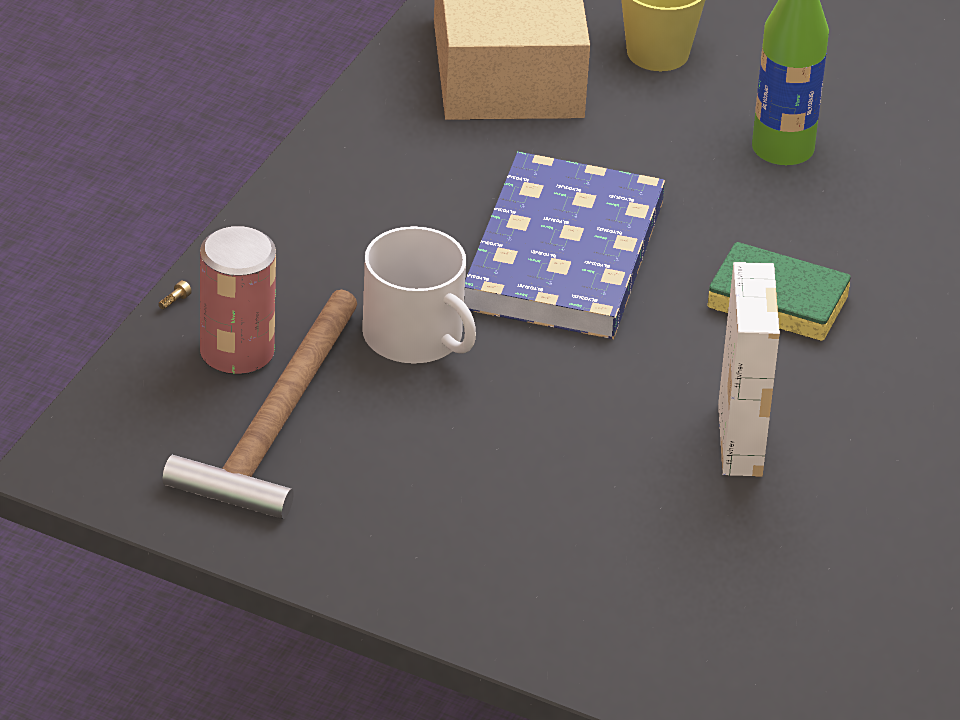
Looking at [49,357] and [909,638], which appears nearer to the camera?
[909,638]

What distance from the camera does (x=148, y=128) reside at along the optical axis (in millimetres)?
5100

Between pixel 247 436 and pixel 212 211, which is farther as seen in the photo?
pixel 212 211

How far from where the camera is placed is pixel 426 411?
3.717m

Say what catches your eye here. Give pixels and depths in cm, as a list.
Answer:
- sponge (797,290): 382.5 cm

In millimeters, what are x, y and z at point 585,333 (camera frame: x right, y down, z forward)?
(95, -24, 3806)

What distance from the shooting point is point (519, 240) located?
3.860m

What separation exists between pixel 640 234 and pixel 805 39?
24.1 cm

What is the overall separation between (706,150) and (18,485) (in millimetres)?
790

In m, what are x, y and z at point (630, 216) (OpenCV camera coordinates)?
(0.139, -0.132, 3.894)

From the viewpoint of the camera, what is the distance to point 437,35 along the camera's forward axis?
13.490 ft

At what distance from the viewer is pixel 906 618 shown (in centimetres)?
354.5

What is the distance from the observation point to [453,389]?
3.740 metres

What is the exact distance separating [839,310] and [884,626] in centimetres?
40.5

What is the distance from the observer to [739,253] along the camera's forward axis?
386.2cm

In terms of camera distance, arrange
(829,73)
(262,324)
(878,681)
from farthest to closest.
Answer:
(829,73) → (262,324) → (878,681)

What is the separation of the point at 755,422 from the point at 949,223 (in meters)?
0.420

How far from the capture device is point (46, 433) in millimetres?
3673
